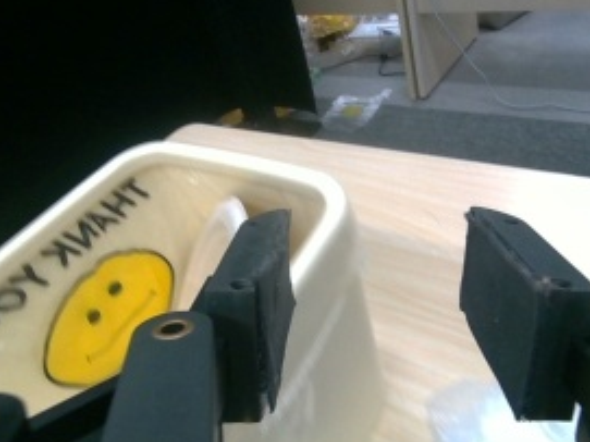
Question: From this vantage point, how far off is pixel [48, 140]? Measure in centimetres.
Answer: The depth is 123.5 cm.

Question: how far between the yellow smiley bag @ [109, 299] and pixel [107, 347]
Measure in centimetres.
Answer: It comes to 2.9 cm.

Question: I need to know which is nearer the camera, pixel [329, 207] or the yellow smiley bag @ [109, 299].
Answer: Pixel [329, 207] is nearer the lens.

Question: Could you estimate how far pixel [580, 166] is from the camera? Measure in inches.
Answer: I'd estimate 50.1 in.

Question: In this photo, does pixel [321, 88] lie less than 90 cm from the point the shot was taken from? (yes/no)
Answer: no

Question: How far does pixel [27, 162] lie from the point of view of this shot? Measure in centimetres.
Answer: Depth: 121.2 cm.

